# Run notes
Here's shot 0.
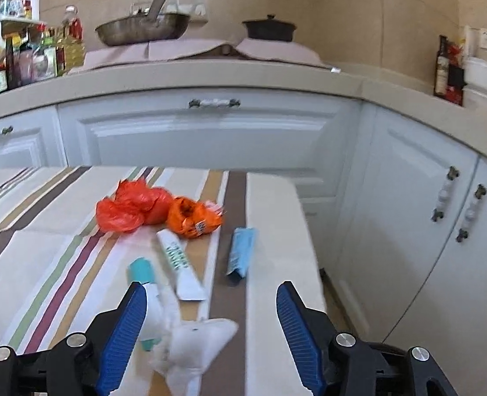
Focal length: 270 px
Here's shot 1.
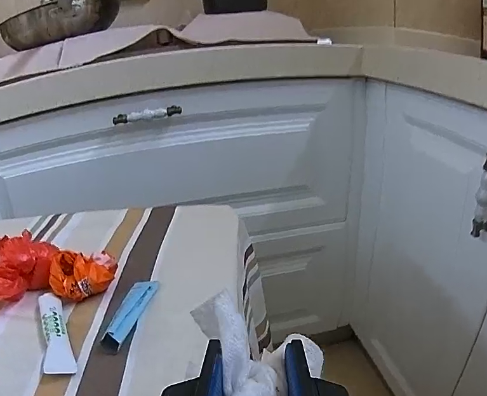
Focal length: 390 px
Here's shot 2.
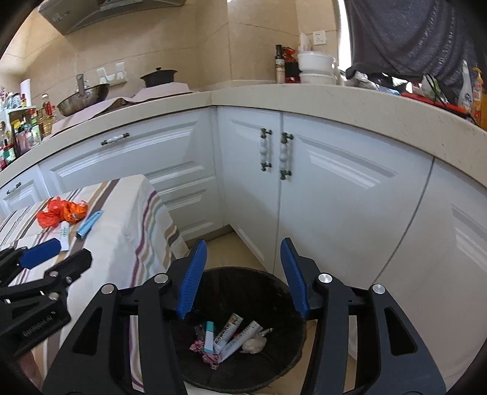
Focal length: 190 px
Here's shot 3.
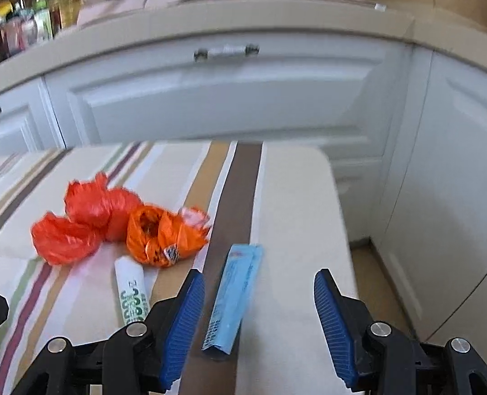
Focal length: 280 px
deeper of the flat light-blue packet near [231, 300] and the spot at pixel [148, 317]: The flat light-blue packet near [231, 300].
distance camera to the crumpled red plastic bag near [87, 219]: 7 inches.
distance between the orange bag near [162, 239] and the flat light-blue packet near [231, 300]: 2 inches.
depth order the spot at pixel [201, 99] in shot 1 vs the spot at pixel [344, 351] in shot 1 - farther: The spot at pixel [344, 351] in shot 1.
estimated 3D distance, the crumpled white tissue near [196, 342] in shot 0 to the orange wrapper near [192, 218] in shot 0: 6 inches.
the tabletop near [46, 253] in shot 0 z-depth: 9 inches.
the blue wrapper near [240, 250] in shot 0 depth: 10 inches.
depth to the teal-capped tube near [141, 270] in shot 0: 8 inches.
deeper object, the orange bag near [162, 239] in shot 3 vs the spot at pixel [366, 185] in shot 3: The spot at pixel [366, 185] in shot 3.
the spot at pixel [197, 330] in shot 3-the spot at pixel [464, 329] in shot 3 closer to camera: The spot at pixel [197, 330] in shot 3.
